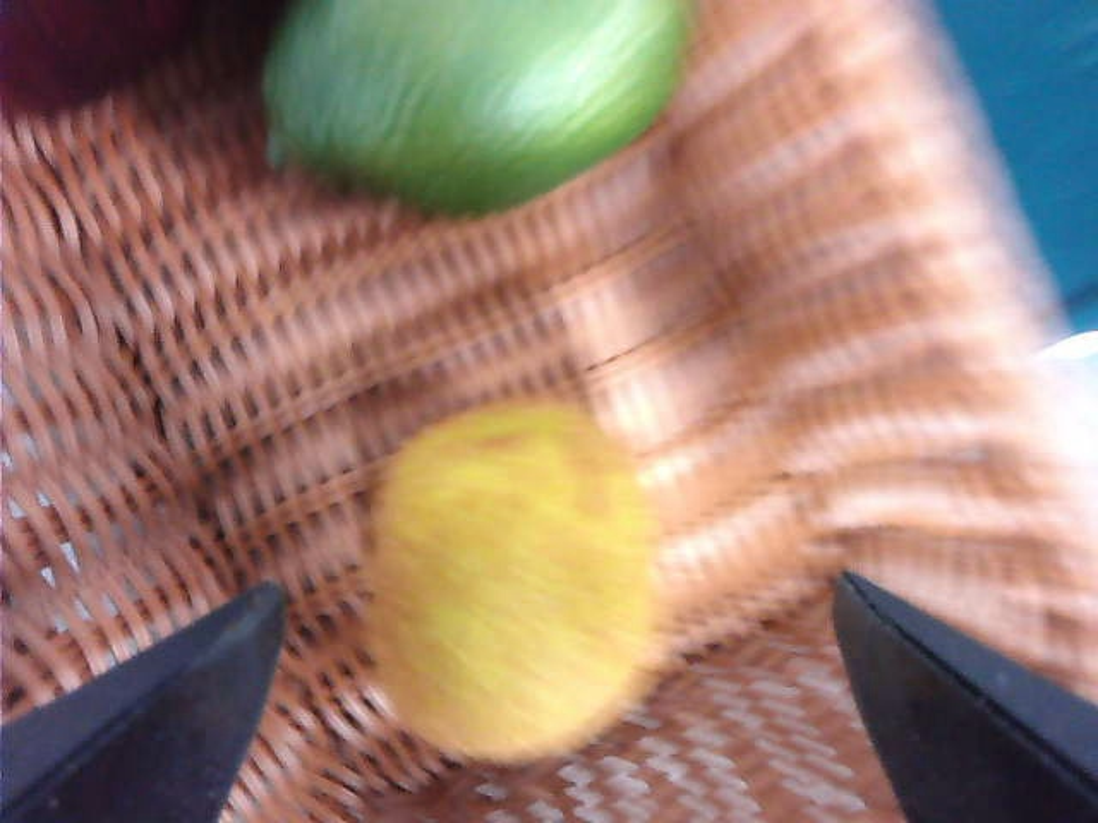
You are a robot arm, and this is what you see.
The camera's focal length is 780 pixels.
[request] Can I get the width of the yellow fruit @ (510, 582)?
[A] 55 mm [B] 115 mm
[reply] A
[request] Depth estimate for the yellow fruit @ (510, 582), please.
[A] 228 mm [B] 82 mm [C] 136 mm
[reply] C
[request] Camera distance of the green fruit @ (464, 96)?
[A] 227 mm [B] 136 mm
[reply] B
